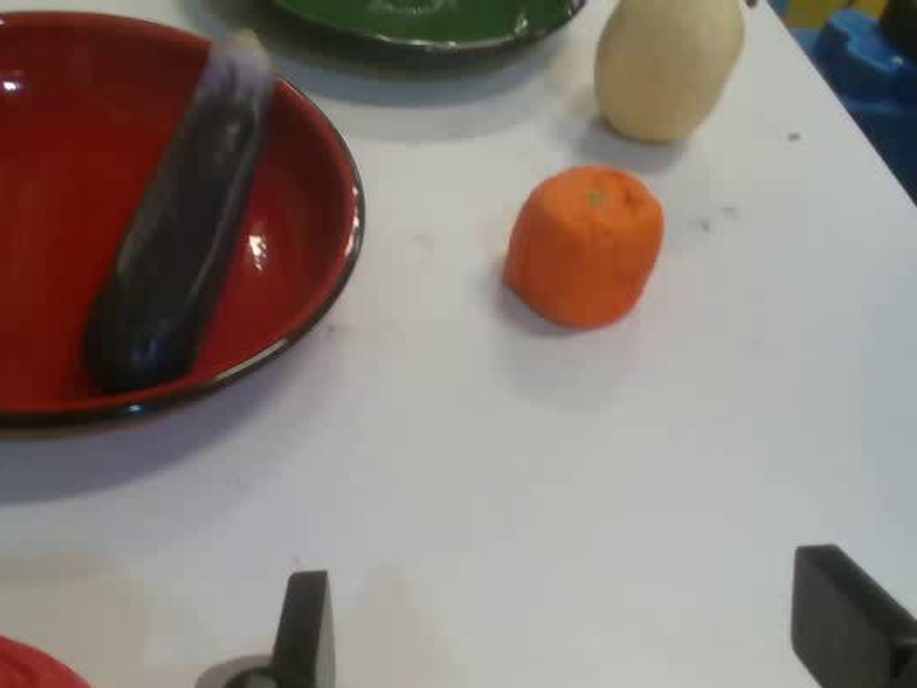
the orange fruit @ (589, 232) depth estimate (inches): 16.6
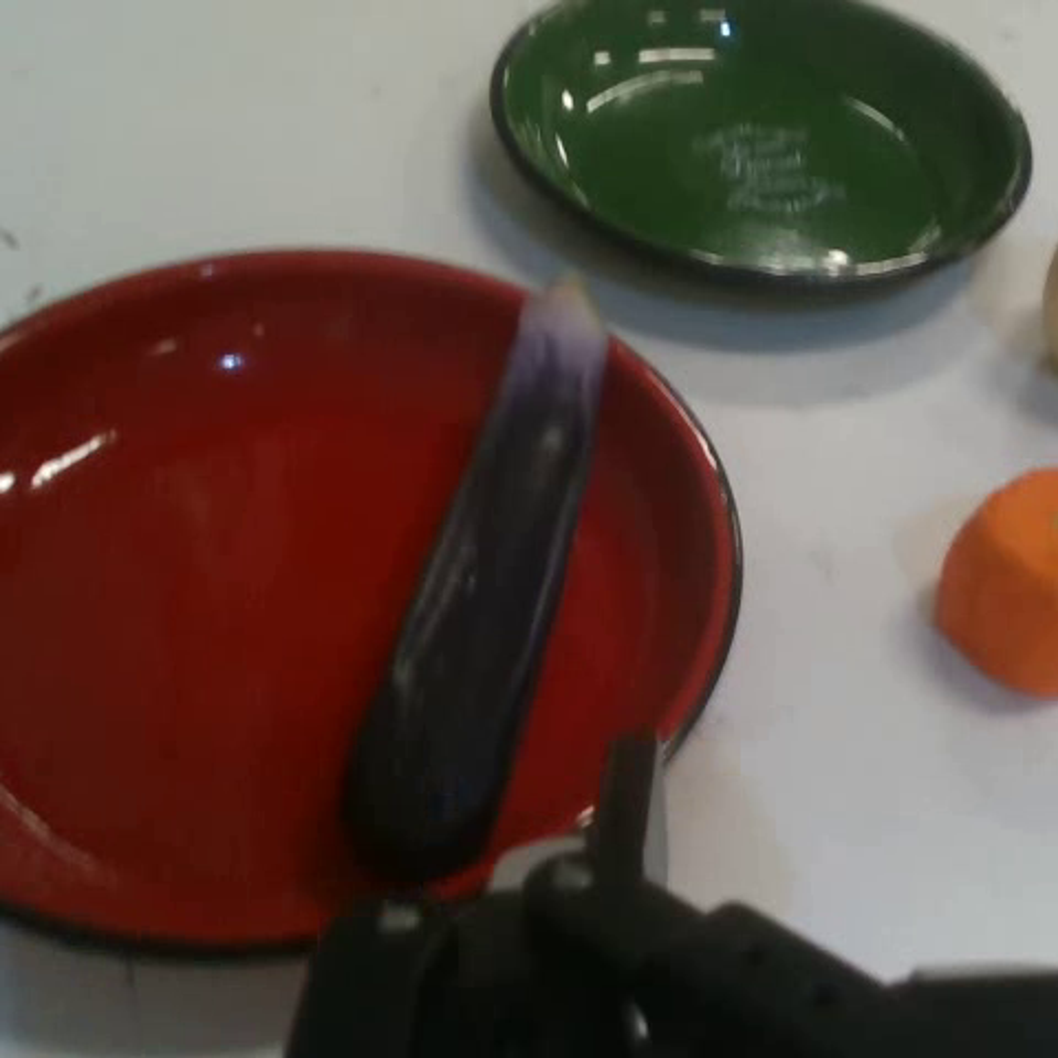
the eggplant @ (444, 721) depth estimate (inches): 12.9
